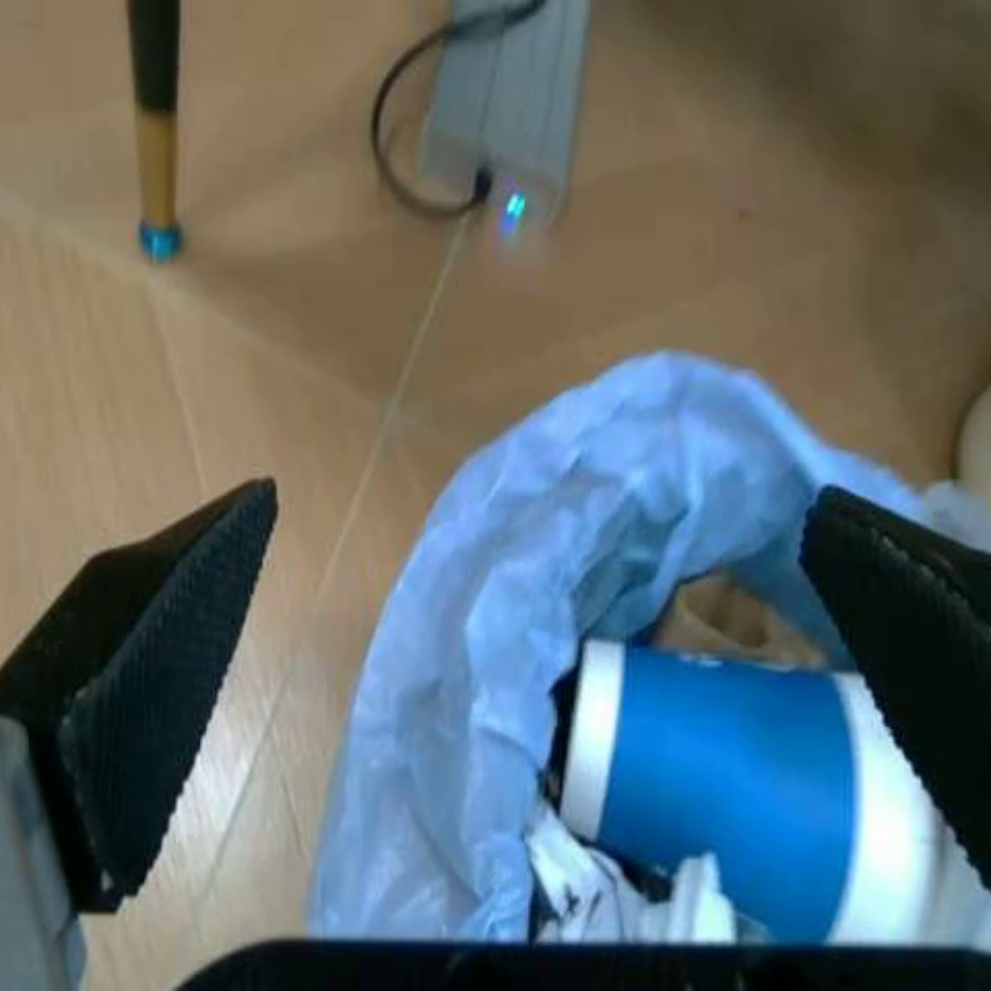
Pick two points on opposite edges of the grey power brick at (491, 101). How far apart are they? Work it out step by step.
Real size ≈ 13.7 cm
Edges: (435, 94), (576, 114)
Size in the image = √((576 − 435)² + (114 − 94)²) = 142 px
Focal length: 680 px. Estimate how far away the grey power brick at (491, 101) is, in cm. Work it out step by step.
Distance from the camera = focal length × real size ÷ size in the image = 680 × 13.7 ÷ 142 = 65.6 cm
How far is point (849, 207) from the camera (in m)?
0.763
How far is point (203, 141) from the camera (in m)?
0.585
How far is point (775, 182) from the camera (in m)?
0.750
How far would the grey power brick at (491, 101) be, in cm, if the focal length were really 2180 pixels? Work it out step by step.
Distance from the camera = focal length × real size ÷ size in the image = 2180 × 13.7 ÷ 142 = 210.3 cm
